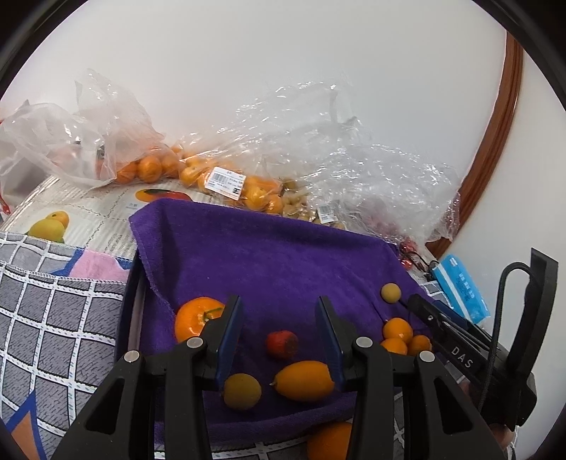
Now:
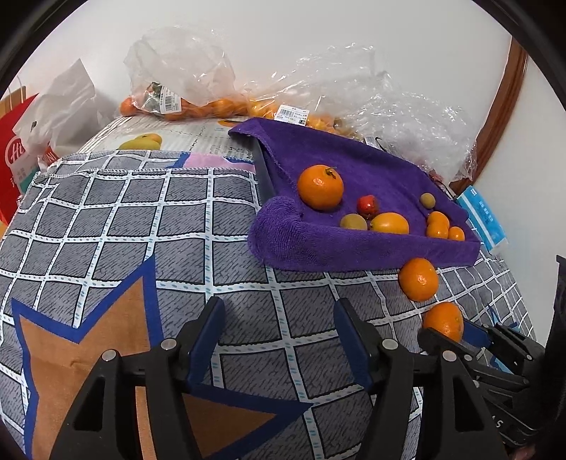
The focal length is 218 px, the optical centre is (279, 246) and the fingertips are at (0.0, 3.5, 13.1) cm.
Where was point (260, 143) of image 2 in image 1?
[141, 253]
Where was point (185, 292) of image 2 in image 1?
[56, 435]
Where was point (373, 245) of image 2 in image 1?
[249, 435]
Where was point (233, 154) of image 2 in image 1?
[130, 250]
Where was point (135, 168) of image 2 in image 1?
[33, 268]
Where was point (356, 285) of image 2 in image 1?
[236, 458]
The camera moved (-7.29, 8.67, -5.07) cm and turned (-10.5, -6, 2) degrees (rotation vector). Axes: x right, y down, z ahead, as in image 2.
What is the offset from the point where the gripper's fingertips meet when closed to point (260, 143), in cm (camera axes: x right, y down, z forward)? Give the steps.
In image 1: (141, 253)
Lens distortion: too large to triangulate
Depth ≈ 20.4 cm
Right of the camera ≈ -1.9 cm
Down from the camera ≈ -10.4 cm
From the fingertips = (right, down, depth) − fingertips = (-1.9, -10.4, 20.4) − (0.0, 3.5, 13.1) = (-1.9, -13.9, 7.3) cm
If I closed now, would that point be between the fingertips? no
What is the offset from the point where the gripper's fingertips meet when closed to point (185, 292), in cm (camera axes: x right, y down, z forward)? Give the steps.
In image 1: (56, 435)
Lens distortion: too large to triangulate
Depth ≈ 11.7 cm
Right of the camera ≈ -5.5 cm
Down from the camera ≈ 2.7 cm
From the fingertips = (right, down, depth) − fingertips = (-5.5, 2.7, 11.7) − (0.0, 3.5, 13.1) = (-5.5, -0.8, -1.4) cm
If I closed now, would that point be between the fingertips? no
